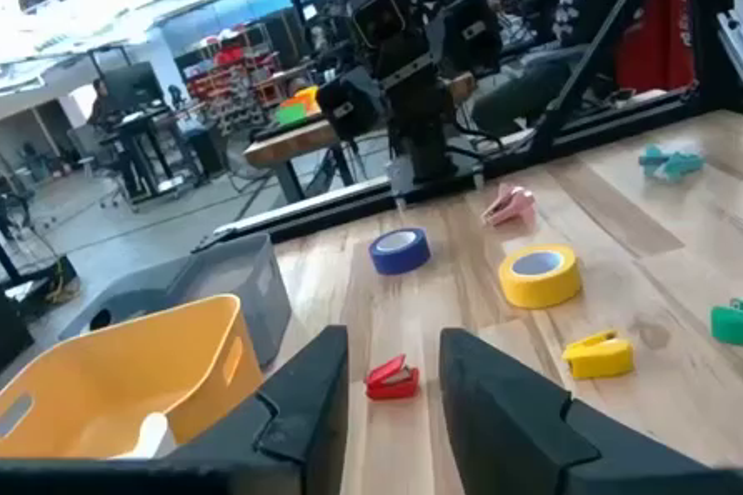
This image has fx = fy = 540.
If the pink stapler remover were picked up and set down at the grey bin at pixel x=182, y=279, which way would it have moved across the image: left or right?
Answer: Left.
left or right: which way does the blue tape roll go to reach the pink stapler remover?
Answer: Right.
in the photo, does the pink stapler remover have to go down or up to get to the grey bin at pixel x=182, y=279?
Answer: Down.
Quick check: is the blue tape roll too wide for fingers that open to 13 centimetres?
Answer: No.
